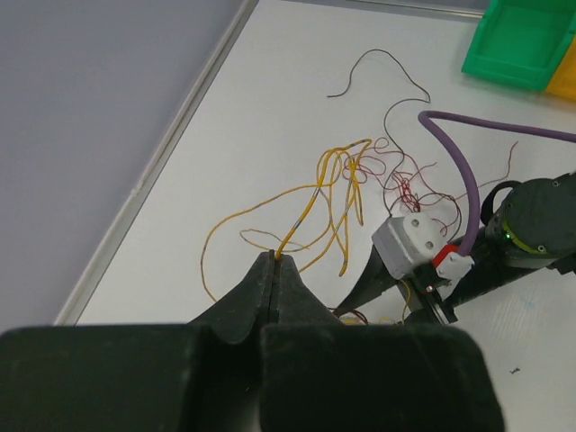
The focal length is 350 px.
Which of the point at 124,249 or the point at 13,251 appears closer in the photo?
the point at 13,251

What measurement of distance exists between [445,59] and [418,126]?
0.459 ft

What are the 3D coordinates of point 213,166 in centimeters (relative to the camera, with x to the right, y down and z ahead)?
(-13.9, -10.0, 63.8)

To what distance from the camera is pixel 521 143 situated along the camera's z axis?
524 millimetres

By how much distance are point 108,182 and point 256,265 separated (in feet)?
1.925

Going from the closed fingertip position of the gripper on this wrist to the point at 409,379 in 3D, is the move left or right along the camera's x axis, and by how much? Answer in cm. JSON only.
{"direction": "right", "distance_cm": 1.6}

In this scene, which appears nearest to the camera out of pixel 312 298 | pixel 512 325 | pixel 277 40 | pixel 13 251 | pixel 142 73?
pixel 312 298

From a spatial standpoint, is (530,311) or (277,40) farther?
(277,40)

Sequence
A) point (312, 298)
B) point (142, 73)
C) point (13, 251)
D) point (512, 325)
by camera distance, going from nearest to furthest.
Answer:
point (312, 298)
point (512, 325)
point (13, 251)
point (142, 73)

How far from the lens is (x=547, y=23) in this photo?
1.863 feet

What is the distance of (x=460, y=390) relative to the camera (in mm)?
30

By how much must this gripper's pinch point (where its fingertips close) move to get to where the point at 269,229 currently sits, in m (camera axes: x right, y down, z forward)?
(-0.028, -0.003, 0.421)

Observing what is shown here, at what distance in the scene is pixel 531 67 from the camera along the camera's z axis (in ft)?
1.651

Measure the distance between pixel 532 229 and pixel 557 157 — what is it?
35.3 cm

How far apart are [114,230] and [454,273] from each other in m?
0.588

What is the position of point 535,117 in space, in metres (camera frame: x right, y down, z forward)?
(0.374, -0.158, 0.531)

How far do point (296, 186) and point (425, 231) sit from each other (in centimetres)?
34.3

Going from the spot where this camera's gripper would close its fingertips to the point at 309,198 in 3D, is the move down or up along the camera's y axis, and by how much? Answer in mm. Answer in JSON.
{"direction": "up", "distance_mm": 53}

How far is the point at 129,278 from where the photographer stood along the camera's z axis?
0.599m

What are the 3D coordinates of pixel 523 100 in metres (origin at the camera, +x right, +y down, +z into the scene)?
(0.364, -0.189, 0.544)

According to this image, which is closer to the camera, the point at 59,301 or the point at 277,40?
the point at 59,301

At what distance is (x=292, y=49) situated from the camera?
68.8 cm

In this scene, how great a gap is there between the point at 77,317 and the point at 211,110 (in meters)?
0.444

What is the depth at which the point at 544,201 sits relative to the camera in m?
0.249

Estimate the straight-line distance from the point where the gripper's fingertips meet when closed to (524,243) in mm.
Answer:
193

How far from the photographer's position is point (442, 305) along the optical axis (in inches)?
11.37

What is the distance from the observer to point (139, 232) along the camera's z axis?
626mm
